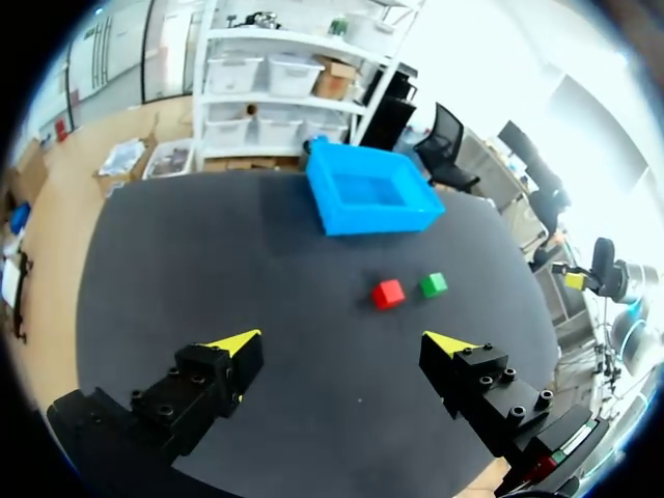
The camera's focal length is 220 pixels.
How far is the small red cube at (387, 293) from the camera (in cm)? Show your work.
True span: about 4.3 cm
Endpoints: (373, 300), (401, 288)
Span in the image = sqrt((401 - 373)^2 + (300 - 288)^2) = 30 px
Depth = focal length * true span / span in the image = 220 * 4.3 / 30 = 31.5 cm
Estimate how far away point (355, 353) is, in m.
0.258
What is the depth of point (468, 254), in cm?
46.3
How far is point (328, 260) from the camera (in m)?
0.320
